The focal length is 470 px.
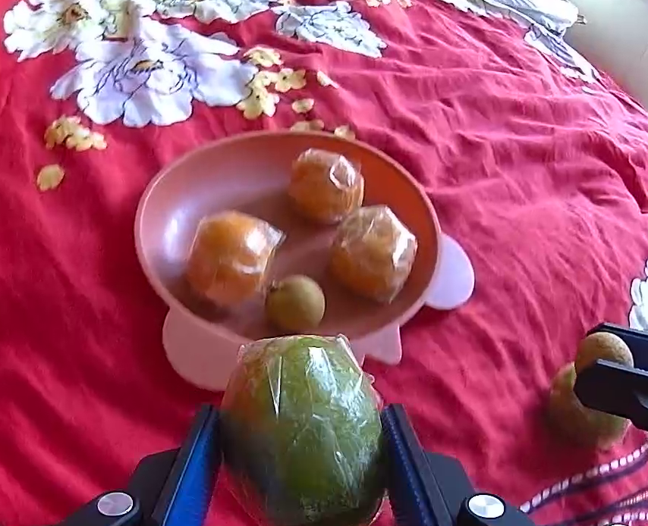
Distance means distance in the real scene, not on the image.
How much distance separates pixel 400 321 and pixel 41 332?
0.530 feet

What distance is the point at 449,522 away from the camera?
2.82 inches

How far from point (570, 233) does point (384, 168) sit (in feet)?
0.45

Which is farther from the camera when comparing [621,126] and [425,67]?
[621,126]

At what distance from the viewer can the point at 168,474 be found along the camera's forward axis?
0.08 m

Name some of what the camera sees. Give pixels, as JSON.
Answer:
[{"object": "film-wrapped green fruit", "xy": [305, 435]}]

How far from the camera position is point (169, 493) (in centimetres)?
7.5

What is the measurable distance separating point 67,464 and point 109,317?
0.07 metres

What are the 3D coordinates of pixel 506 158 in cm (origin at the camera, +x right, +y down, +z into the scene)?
(13.6, -8.0, 32.4)

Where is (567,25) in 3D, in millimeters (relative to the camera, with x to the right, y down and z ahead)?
(828, -823, 1286)

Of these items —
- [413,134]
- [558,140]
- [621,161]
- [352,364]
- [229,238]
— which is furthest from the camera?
[621,161]

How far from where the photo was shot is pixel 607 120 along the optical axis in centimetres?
42.7

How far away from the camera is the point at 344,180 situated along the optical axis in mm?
238

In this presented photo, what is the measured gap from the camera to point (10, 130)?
243 mm

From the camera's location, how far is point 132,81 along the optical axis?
0.958 feet

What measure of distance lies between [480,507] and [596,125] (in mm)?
452

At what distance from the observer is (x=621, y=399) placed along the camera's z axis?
0.418 feet

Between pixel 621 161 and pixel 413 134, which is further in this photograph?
pixel 621 161
